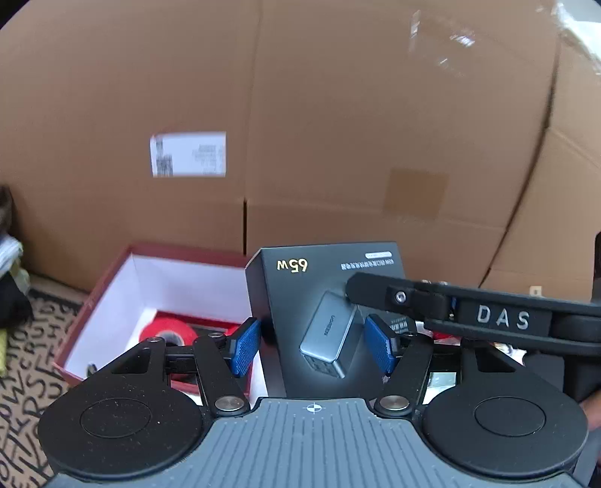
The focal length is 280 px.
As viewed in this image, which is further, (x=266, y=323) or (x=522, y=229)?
(x=522, y=229)

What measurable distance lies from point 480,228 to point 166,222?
37.7cm

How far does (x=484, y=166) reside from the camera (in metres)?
0.264

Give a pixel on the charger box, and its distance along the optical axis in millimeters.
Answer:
(327,323), 140 millimeters

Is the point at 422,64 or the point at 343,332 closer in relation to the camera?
the point at 343,332

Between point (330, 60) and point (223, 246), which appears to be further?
point (223, 246)

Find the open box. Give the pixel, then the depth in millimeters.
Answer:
[124, 297], 277 millimeters

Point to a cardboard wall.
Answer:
(338,131)

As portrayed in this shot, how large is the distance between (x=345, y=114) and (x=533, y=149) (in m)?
0.245

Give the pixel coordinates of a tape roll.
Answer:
[165,332]

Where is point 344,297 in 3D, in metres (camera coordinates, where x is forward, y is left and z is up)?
(0.148, -0.017, -0.023)

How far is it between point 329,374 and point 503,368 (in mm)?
88

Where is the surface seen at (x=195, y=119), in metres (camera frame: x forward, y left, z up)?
(0.220, 0.107, 0.124)

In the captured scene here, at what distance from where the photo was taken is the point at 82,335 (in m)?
0.187

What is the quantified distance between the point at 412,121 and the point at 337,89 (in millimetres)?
78

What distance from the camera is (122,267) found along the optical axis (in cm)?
27.0

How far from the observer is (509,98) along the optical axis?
214 mm

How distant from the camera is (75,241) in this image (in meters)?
0.284

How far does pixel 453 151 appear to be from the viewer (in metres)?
0.253

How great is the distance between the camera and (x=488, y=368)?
3.12 inches

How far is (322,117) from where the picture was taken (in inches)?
9.06
